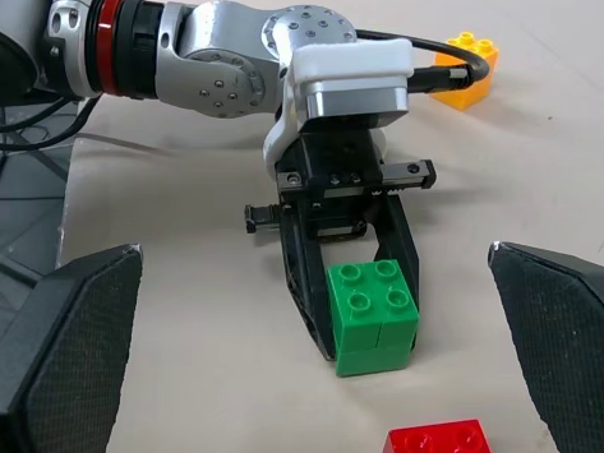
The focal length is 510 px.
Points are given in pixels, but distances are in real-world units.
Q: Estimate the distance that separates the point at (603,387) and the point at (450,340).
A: Close to 159 millimetres.
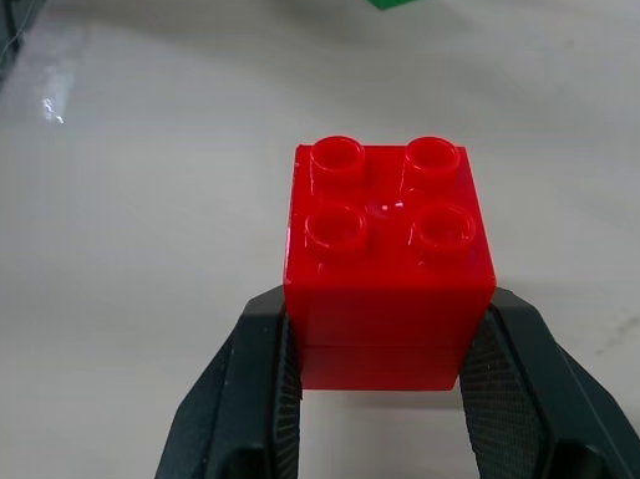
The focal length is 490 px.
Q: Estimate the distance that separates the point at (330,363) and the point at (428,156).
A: Close to 41 millimetres.
